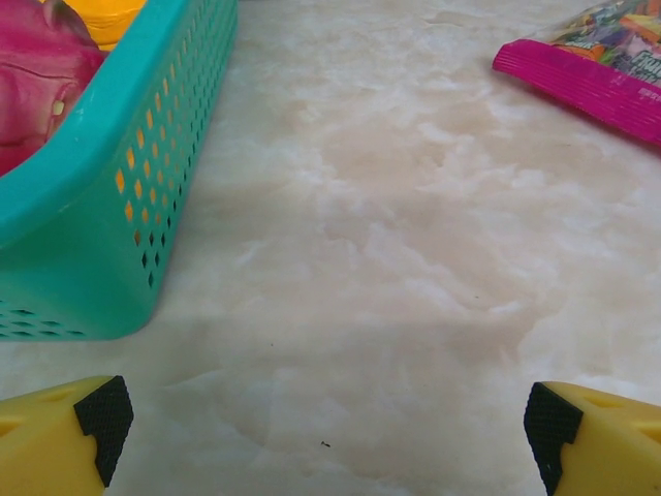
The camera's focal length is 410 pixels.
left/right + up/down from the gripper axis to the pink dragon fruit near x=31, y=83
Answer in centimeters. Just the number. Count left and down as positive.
(12.4, -6.1)
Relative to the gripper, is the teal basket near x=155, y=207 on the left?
yes
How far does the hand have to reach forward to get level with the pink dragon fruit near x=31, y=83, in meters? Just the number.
0.111
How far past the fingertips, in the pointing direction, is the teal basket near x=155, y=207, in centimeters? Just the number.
8.7
